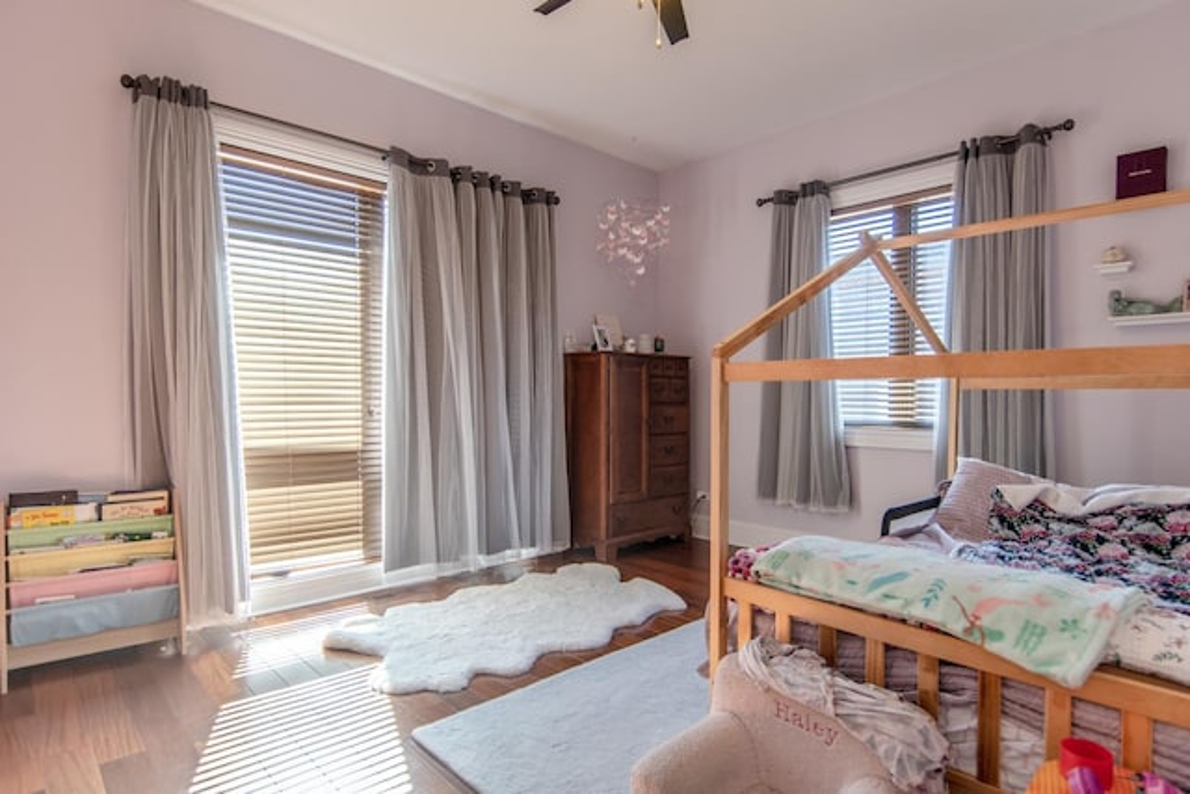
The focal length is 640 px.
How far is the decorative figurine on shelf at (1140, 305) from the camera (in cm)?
270.1
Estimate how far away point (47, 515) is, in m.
2.277
